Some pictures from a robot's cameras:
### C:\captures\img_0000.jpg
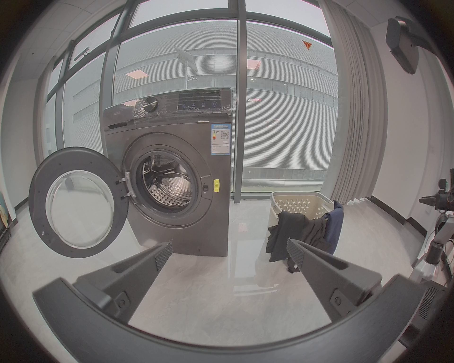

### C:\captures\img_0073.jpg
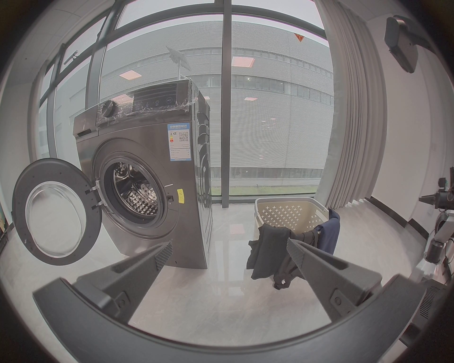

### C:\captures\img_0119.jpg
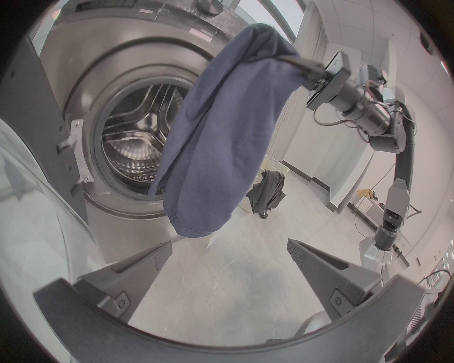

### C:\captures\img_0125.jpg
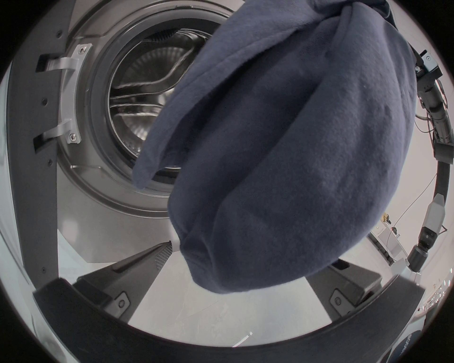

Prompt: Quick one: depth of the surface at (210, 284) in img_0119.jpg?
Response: Roughly 41.0 cm

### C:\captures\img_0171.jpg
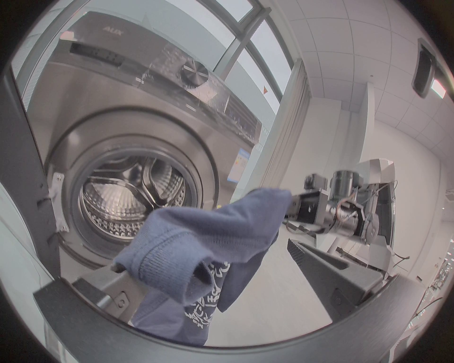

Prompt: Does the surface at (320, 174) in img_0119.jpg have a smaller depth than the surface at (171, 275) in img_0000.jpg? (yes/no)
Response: No

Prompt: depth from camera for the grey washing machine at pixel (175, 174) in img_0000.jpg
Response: Roughly 78.8 cm

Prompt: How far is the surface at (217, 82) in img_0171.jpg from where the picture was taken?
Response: Roughly 24.0 cm

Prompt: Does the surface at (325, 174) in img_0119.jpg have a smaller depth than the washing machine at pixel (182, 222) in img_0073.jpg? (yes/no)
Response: No

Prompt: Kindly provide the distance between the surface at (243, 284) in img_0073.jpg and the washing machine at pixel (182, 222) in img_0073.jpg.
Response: Roughly 45.2 cm

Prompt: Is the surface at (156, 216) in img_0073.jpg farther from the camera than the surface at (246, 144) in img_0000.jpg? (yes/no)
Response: No

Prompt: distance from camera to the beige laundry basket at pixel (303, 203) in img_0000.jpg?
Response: Roughly 74.1 cm

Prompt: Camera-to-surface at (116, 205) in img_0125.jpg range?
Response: Roughly 17.8 cm

